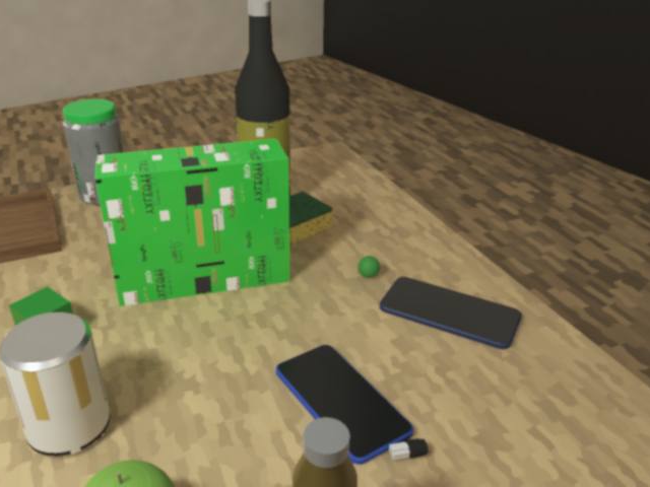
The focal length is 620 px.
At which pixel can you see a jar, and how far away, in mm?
(90,140), 882 mm

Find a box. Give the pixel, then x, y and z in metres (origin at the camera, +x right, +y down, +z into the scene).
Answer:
[195,219], at (-0.147, -0.027, 0.699)

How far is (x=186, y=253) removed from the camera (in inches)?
28.27

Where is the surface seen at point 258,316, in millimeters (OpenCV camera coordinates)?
(-78, 85, 721)

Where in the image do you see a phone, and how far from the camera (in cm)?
(452, 311), 72.4 cm

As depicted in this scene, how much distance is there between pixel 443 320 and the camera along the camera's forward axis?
710 millimetres

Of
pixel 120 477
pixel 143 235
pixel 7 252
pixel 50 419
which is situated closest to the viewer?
pixel 120 477

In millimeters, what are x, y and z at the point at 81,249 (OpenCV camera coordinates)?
(-332, 8, 837)

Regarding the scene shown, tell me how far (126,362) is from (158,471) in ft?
0.68

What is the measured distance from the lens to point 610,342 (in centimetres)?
189.2

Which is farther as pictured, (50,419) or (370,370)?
(370,370)

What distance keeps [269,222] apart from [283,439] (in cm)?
26.2

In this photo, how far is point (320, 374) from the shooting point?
2.064 ft

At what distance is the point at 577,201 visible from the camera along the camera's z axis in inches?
105.63

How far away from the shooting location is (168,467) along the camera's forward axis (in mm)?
538

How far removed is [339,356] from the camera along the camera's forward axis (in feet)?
2.14

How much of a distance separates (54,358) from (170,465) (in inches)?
5.47

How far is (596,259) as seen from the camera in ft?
7.52

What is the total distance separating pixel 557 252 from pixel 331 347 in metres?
1.87

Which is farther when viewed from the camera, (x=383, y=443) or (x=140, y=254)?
(x=140, y=254)
